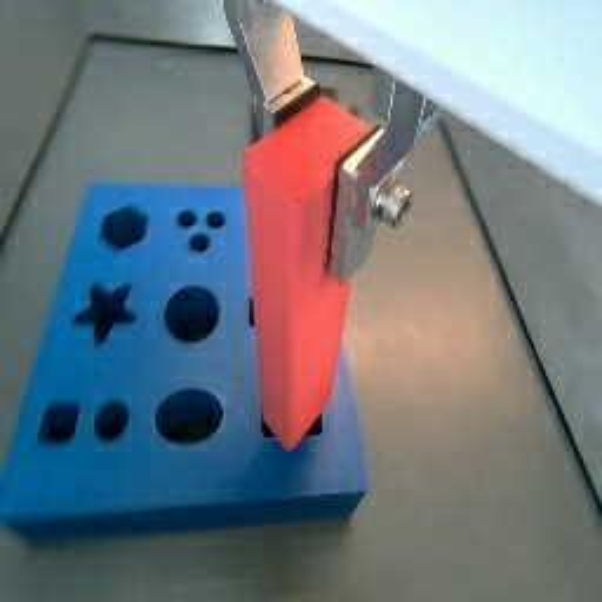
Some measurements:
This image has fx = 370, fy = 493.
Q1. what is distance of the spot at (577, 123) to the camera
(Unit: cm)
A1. about 6.2 centimetres

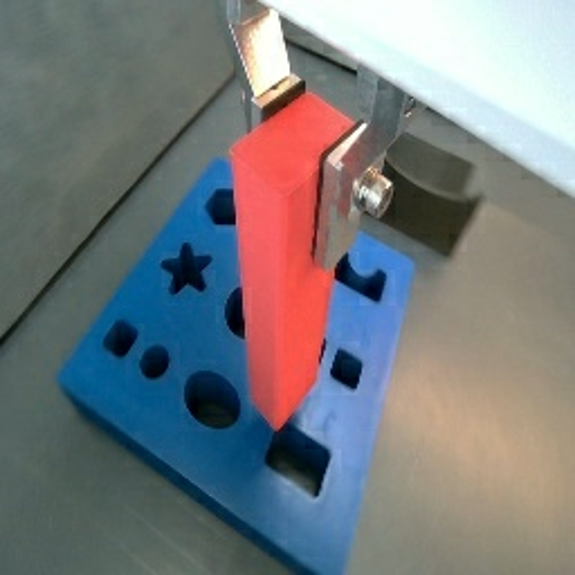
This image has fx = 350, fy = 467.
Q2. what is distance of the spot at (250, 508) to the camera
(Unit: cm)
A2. about 23.5 centimetres

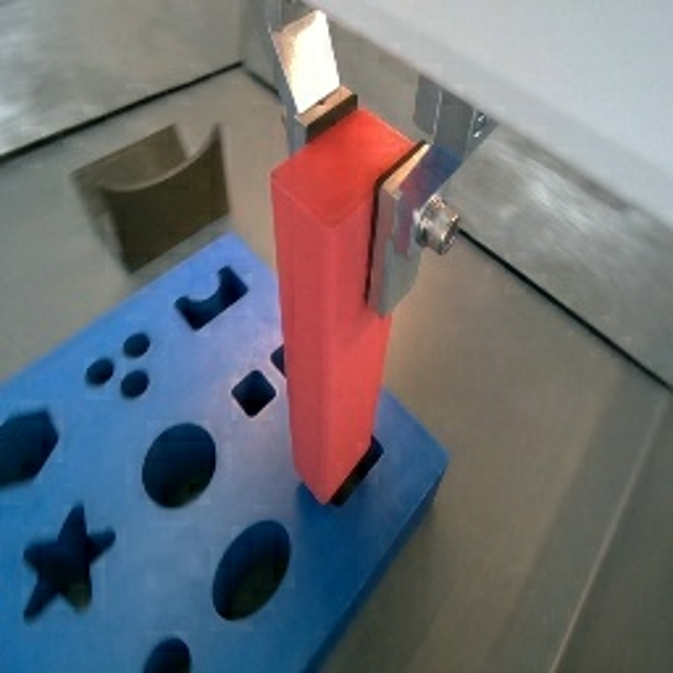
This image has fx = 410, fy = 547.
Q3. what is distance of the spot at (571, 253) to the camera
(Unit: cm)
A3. about 39.3 centimetres

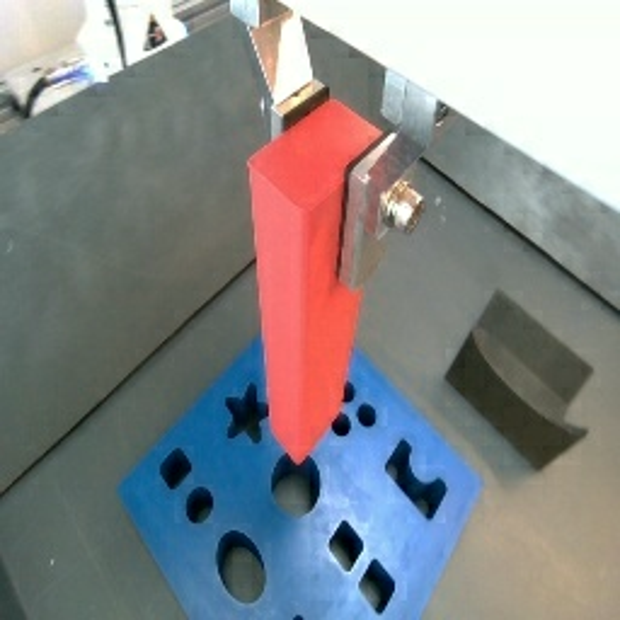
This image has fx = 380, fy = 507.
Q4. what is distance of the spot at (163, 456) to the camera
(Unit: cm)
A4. about 33.5 centimetres

